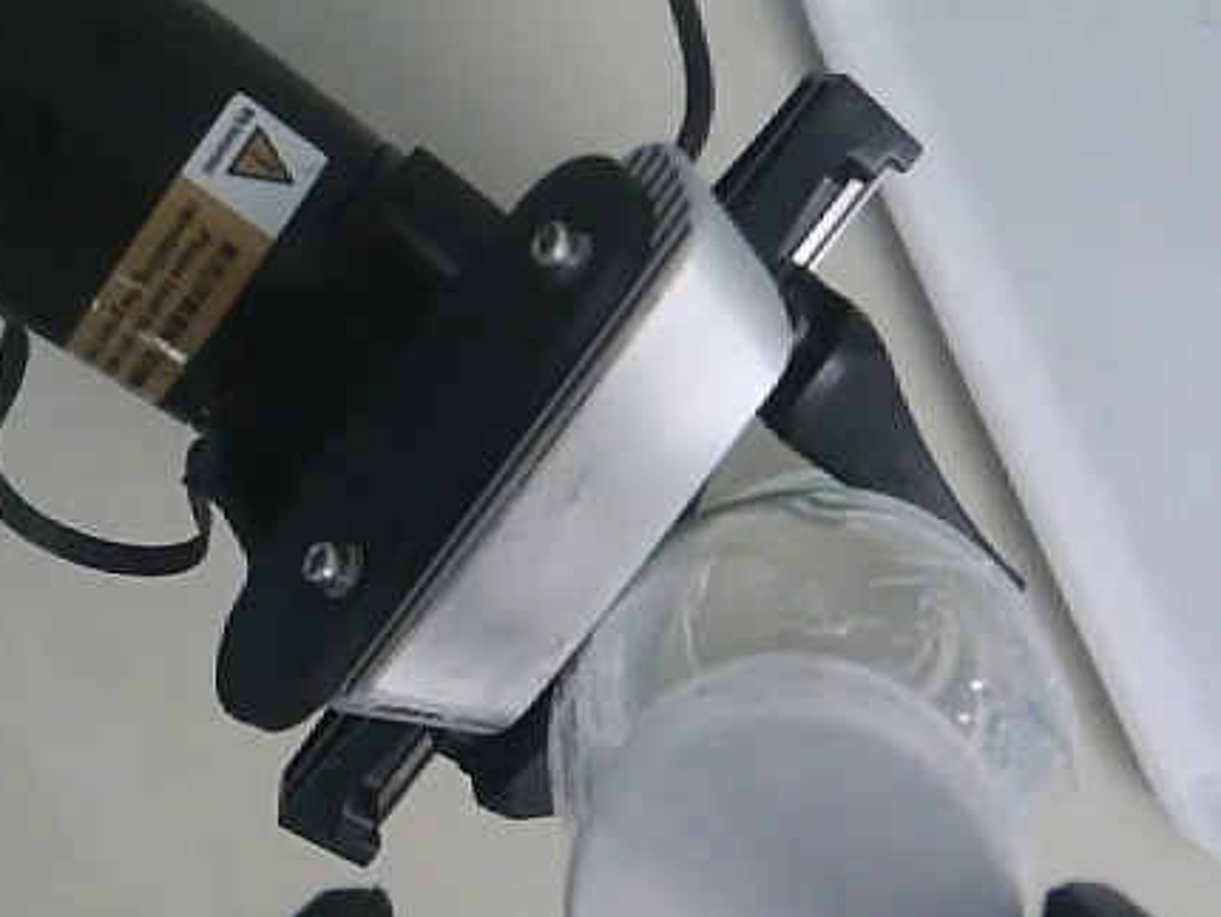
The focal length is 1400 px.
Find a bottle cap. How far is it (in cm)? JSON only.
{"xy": [793, 909], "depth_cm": 11.6}
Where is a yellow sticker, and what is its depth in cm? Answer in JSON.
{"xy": [214, 217], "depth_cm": 19.6}
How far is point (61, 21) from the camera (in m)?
0.186
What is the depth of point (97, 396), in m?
0.370
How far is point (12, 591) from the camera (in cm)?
37.4
